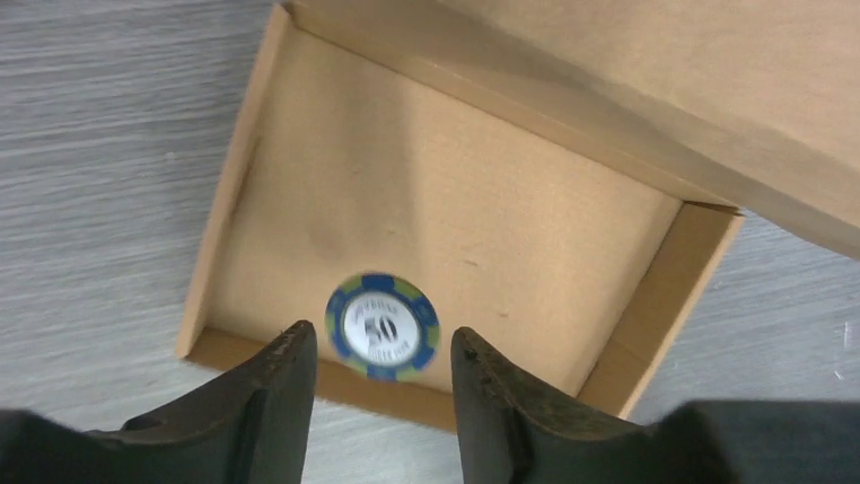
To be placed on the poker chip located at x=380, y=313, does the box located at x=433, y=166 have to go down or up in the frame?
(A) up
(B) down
(B)
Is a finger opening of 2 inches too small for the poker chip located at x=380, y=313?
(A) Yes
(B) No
(B)
